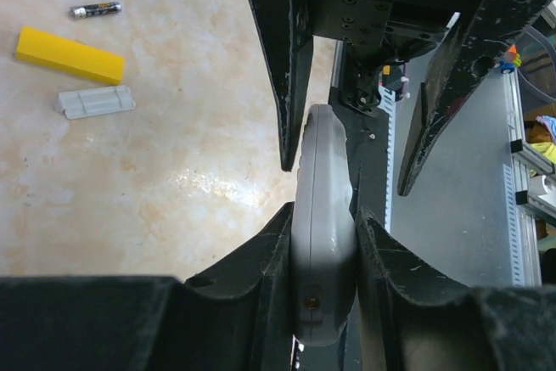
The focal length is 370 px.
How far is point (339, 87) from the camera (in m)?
0.53
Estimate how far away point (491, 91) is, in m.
0.85
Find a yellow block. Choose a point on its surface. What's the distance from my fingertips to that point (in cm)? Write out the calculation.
Where the fingertips would meet: at (325, 215), depth ≈ 14.9 cm
Yellow block: at (47, 50), depth ≈ 30.1 cm
Forward = object depth - fingertip depth = 30.1 - 14.9 = 15.2 cm
Right of the fingertips ≈ -23.0 cm
Down from the fingertips ≈ -11.6 cm
Straight-line distance = √(forward² + right² + down²) = √(15.2² + (-23.0)² + (-11.6)²) = 29.9 cm
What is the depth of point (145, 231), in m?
0.33
